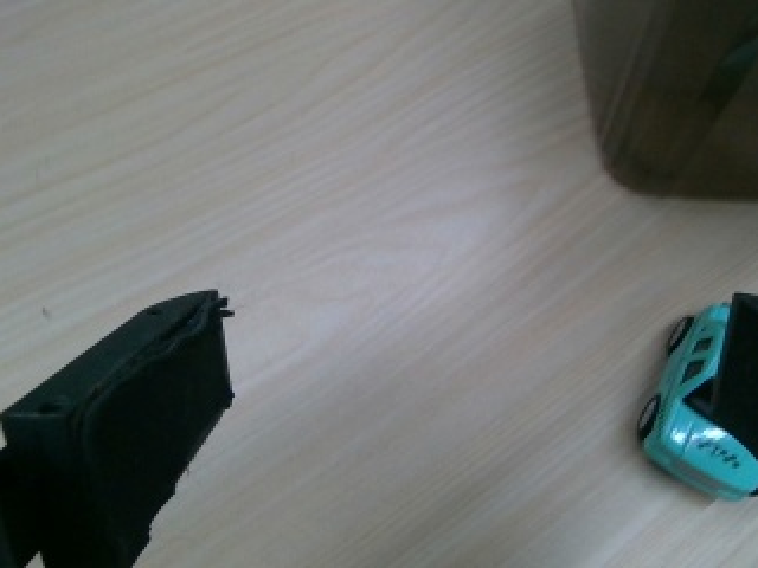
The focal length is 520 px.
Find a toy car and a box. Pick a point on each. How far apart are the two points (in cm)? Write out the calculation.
Toy car: pixel (690, 415), depth ≈ 16.9 cm
Box: pixel (726, 107), depth ≈ 18.0 cm
Gap in the image plane ≈ 10.7 cm
Depth gap = 18.0 - 16.9 = 1.1 cm
Straight-line distance = √(gap in the image plane² + depth gap²) = √(10.7² + 1.1²) = 10.8 cm
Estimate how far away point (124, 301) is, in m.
0.214
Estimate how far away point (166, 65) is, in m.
0.282
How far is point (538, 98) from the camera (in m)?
0.270
